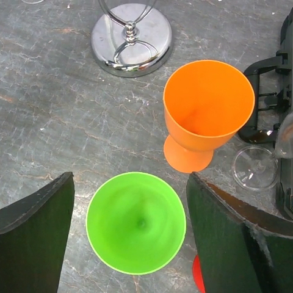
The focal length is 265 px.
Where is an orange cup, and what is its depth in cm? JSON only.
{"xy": [208, 100], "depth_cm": 31.3}
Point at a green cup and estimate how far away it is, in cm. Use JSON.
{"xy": [137, 222], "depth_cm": 31.6}
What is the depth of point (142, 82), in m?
0.446
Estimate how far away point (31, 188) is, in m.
0.405
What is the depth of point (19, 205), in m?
0.095
